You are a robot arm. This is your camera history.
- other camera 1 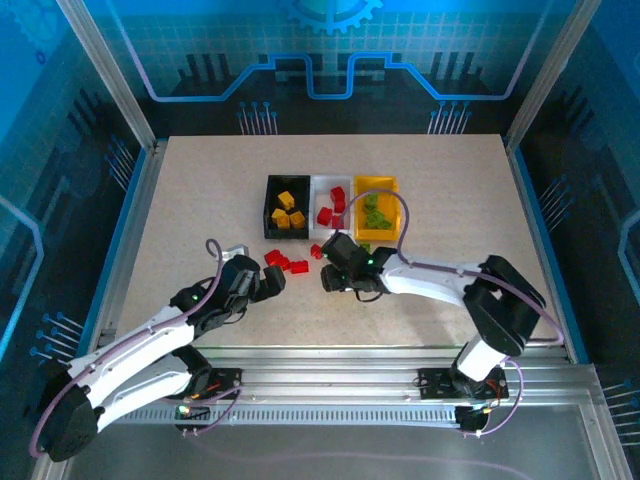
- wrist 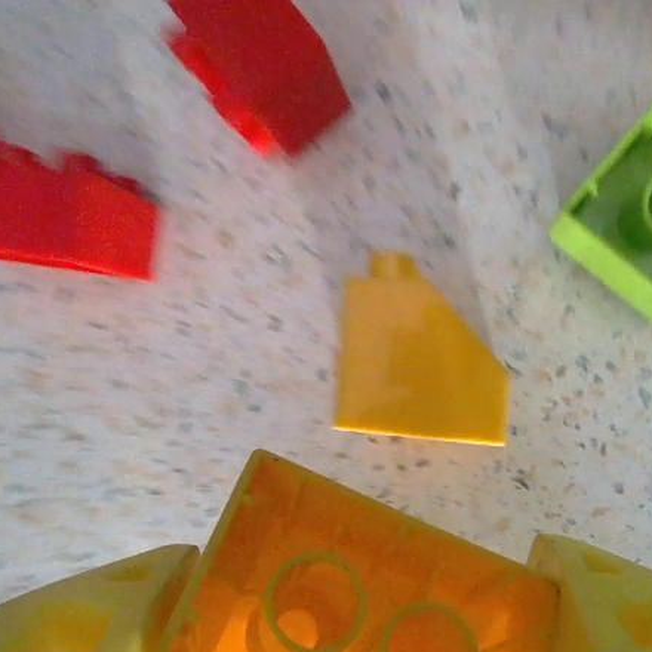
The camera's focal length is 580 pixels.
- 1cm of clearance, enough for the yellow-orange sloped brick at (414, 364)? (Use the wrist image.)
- No.
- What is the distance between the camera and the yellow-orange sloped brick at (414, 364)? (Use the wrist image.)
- Around 10.5cm.
